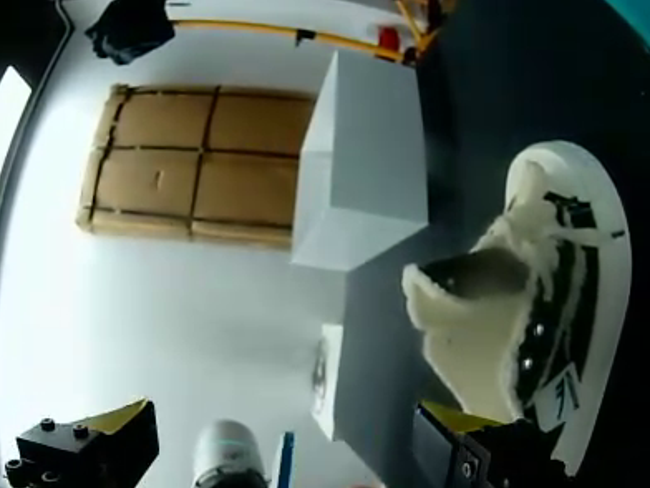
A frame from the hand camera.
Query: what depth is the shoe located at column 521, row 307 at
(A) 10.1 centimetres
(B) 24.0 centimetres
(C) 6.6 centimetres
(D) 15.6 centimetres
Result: (D)
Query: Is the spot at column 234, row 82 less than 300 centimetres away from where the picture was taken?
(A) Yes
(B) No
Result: (A)
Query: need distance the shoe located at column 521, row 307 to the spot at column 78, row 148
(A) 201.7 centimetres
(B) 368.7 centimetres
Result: (A)
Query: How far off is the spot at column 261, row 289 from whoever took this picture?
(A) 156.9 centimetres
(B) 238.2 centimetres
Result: (A)
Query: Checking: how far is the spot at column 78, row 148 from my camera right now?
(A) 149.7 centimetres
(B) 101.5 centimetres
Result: (A)
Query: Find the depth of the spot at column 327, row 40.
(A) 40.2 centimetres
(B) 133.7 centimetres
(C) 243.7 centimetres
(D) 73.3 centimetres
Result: (B)
